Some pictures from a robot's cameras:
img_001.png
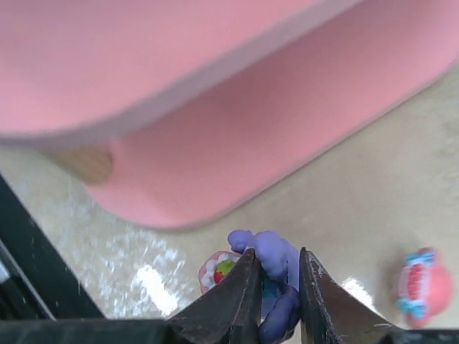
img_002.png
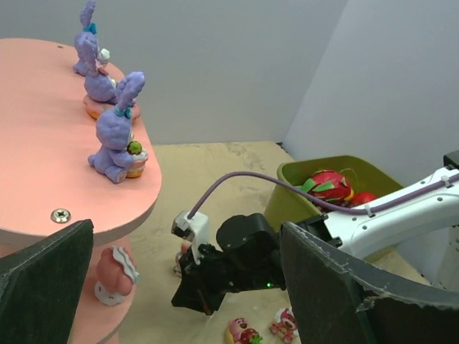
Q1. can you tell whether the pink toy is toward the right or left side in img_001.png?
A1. right

